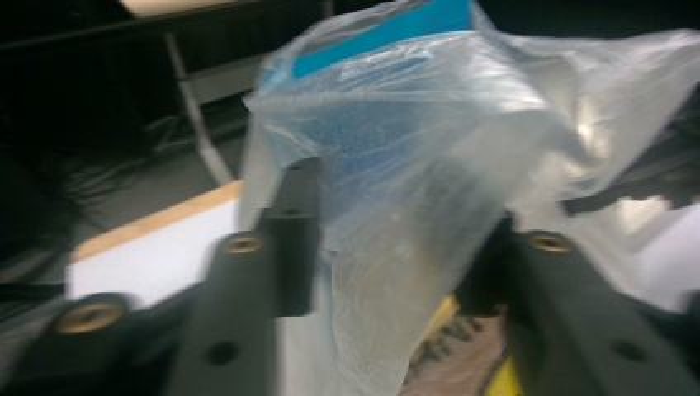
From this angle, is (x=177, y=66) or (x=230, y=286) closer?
(x=230, y=286)

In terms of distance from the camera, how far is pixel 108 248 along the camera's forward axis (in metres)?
0.427

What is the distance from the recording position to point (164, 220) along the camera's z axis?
471mm

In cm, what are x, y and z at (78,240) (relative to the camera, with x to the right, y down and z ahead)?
(-102.5, 15.8, 134.0)

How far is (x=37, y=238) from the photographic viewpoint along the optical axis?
1309 millimetres

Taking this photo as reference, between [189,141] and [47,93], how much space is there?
1.955 ft

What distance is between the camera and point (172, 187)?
5.186ft

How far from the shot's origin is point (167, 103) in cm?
170.6

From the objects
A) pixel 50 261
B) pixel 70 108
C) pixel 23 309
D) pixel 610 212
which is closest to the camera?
pixel 610 212

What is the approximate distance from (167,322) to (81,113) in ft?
6.001

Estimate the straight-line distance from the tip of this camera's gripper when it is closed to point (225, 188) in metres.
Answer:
0.458

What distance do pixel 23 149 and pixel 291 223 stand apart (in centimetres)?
196.6

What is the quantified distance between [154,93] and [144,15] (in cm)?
45.4

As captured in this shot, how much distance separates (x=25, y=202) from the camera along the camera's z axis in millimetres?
1244

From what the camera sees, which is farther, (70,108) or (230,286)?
(70,108)

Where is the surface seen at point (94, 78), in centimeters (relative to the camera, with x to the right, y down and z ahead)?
(-100.9, -47.4, 140.3)

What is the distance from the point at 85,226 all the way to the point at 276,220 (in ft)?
5.472

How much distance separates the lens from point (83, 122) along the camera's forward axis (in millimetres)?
1515

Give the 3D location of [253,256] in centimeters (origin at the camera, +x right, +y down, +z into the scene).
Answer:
(-2.0, 1.2, 7.3)

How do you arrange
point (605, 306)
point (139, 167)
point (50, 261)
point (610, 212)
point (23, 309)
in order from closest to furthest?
point (605, 306) → point (610, 212) → point (23, 309) → point (50, 261) → point (139, 167)

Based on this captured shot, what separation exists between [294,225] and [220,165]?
167.0 centimetres

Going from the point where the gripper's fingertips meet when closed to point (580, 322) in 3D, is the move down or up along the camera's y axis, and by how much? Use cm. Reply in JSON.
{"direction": "down", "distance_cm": 2.4}

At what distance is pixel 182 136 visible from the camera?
1880 mm

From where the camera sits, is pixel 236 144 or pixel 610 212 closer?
pixel 610 212

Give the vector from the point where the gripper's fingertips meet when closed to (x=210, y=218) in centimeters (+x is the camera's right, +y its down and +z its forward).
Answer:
(-18.1, 3.0, 34.3)

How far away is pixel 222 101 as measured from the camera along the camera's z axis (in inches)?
72.25

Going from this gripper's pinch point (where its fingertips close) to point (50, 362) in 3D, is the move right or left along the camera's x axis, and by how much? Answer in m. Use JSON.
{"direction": "left", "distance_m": 0.048}
